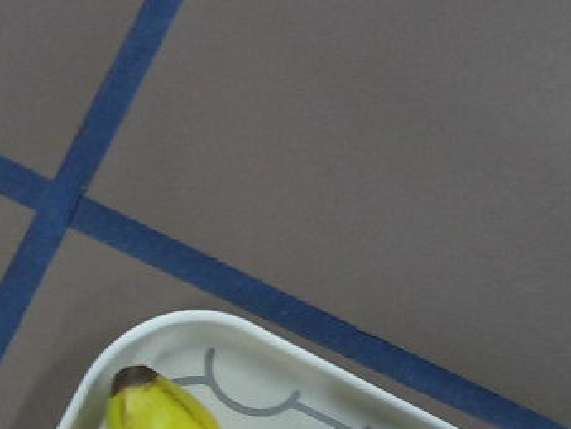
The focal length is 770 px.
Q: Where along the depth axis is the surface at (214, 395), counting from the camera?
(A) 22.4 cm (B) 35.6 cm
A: (A) 22.4 cm
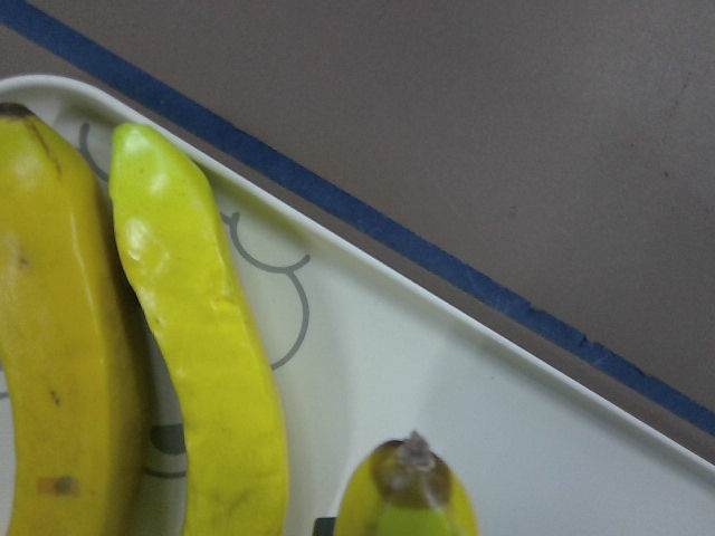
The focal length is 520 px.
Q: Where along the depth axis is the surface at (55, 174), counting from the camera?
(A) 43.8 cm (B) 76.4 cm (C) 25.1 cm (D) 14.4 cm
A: (D) 14.4 cm
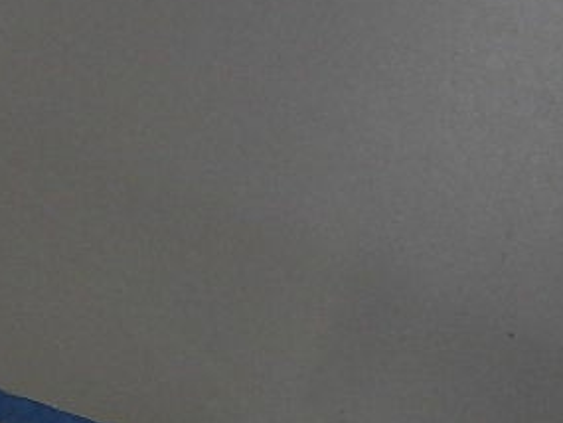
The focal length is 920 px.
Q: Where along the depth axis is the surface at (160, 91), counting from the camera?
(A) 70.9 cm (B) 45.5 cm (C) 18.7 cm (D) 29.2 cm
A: (D) 29.2 cm
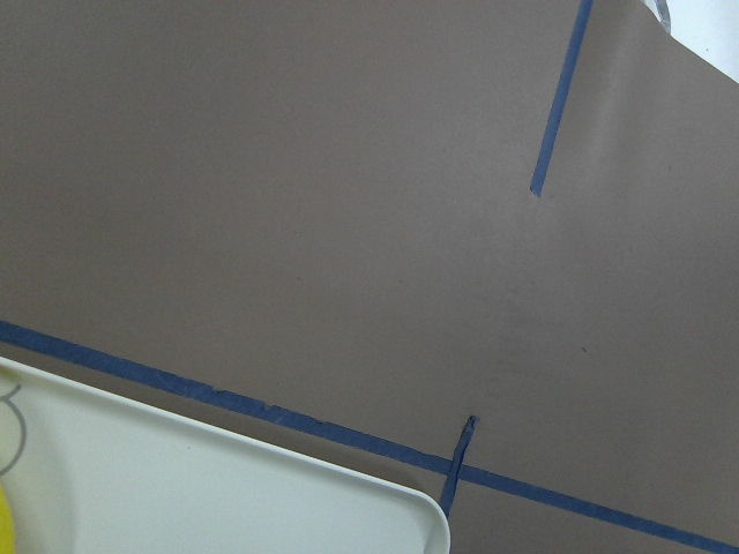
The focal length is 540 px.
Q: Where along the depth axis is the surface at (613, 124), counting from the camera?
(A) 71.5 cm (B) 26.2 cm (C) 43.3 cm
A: (C) 43.3 cm
